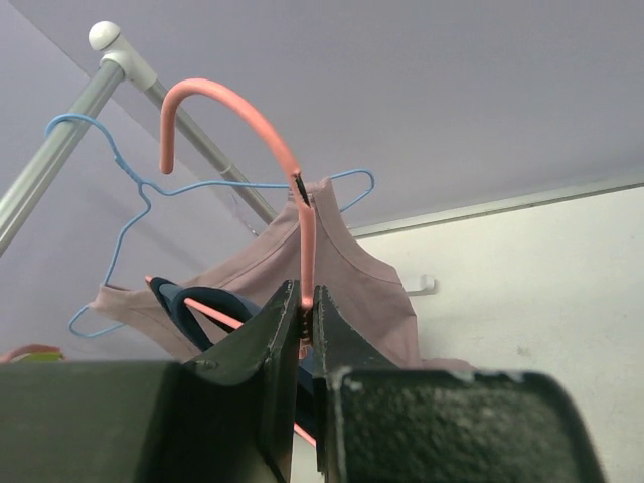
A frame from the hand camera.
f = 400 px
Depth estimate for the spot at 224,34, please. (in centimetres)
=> Around 53.7 cm
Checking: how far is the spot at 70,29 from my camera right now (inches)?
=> Around 21.7 in
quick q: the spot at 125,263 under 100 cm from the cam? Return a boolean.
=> True
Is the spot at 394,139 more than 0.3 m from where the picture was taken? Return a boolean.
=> True
